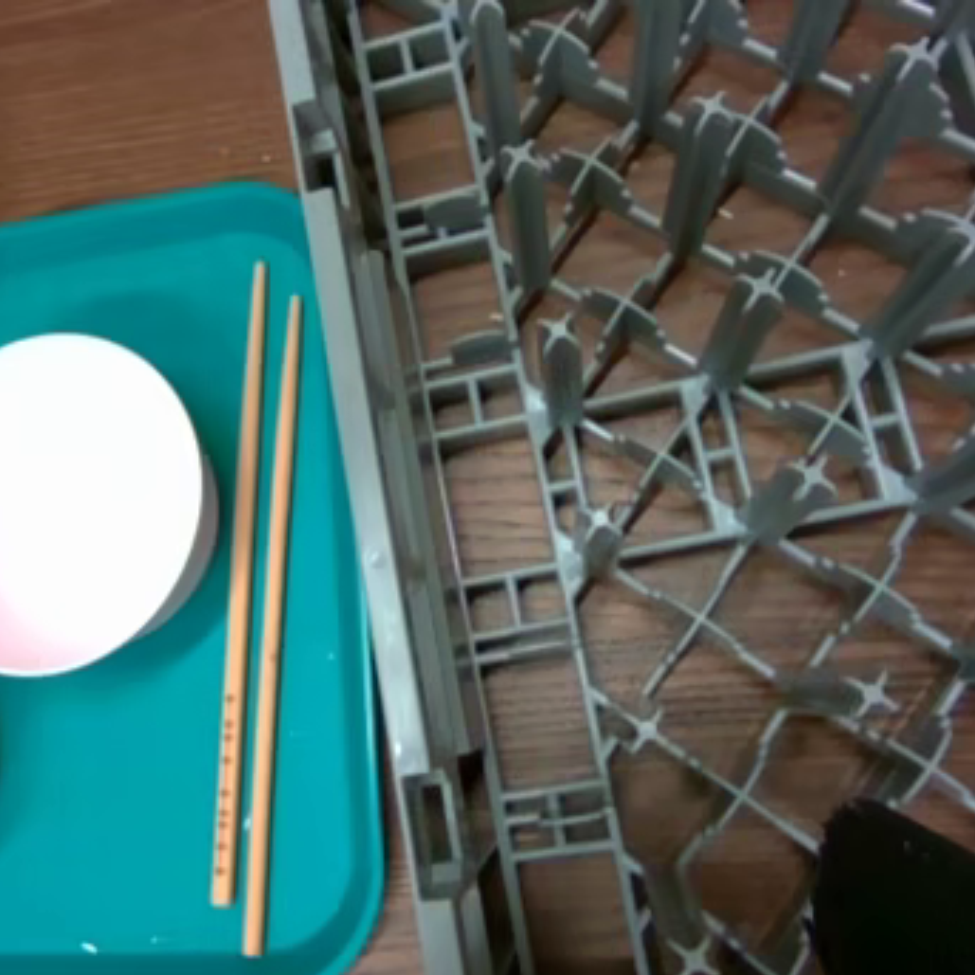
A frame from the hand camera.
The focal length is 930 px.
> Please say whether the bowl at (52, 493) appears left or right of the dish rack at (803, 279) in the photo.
left
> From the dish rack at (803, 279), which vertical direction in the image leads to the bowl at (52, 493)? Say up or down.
down
